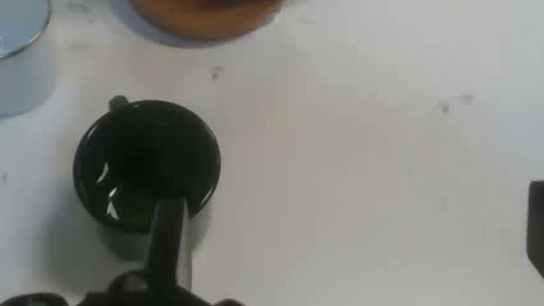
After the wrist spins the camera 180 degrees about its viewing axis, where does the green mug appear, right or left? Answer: right
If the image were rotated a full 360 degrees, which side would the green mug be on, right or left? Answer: left
